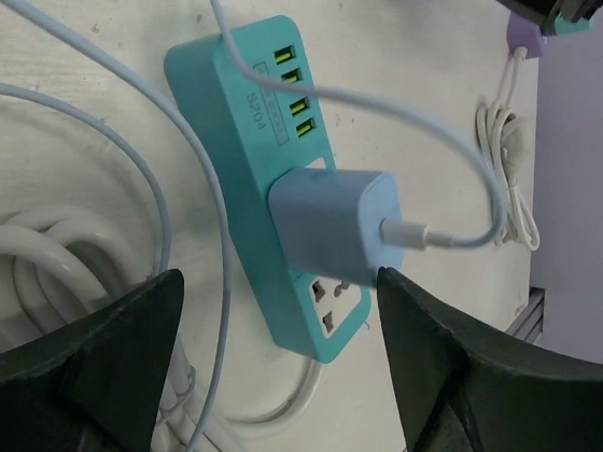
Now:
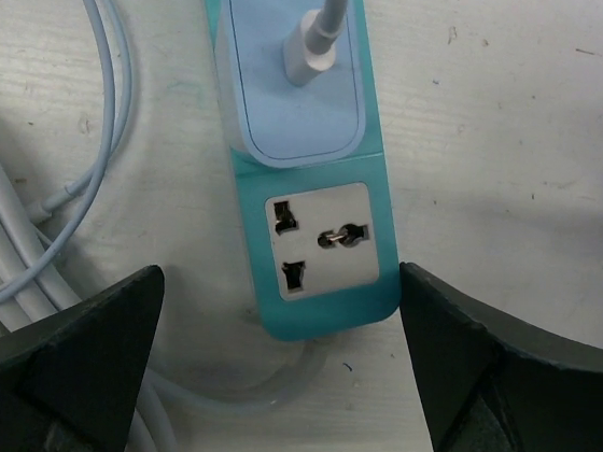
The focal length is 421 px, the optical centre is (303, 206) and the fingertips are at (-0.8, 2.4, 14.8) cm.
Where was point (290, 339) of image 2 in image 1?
[328, 361]
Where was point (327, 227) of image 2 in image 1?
[336, 284]
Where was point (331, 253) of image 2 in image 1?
[341, 298]
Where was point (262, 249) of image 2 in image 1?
[312, 315]
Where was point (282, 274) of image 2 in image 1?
[323, 324]
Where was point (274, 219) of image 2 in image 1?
[313, 294]
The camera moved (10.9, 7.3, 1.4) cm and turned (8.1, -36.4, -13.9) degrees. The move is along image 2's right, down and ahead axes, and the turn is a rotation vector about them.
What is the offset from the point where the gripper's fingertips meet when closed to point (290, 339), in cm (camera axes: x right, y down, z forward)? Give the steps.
Same point in image 1: (328, 361)
Lens distortion: small
Without the rotation = (328, 361) rotated by (-8.1, 36.4, 13.9) degrees = (597, 530)
Parallax in x = 597 - 290 = 307 px
Pixels from centre = 597 - 303 = 294 px
Depth = (focal length · move right - pixels from centre · move ahead) / parallax = (421 · 10.9 - 294 · 1.4) / 307 = (4588.9 - 411.6) / 307 = 4177.3 / 307 = 13.6 cm
Right of the camera = (x - centre x) · depth / focal length = (290 - 303) · 13.6 / 421 = -0.4 cm
Down from the camera = (y - centre y) · depth / focal length = (339 - 206) · 13.6 / 421 = 4.3 cm
From the fingertips = (right, down, depth) - fingertips = (-0.4, 4.3, 13.6) - (-0.8, 2.4, 14.8) = (0.4, 1.9, -1.2) cm
Is that point where the fingertips would close? yes
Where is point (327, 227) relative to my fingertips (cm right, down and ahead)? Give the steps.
Same point in image 1: (336, 284)
Lens distortion: small
Without the rotation = (336, 284) rotated by (-8.1, 36.4, 13.9) degrees = (634, 432)
Parallax in x = 634 - 327 = 307 px
Pixels from centre = 634 - 303 = 331 px
Depth = (focal length · move right - pixels from centre · move ahead) / parallax = (421 · 10.9 - 331 · 1.4) / 307 = (4588.9 - 463.4) / 307 = 4125.5 / 307 = 13.4 cm
Right of the camera = (x - centre x) · depth / focal length = (327 - 303) · 13.4 / 421 = 0.8 cm
Down from the camera = (y - centre y) · depth / focal length = (227 - 206) · 13.4 / 421 = 0.7 cm
From the fingertips = (right, down, depth) - fingertips = (0.8, 0.7, 13.4) - (-0.8, 2.4, 14.8) = (1.6, -1.7, -1.4) cm
Is that point where the fingertips would close? no
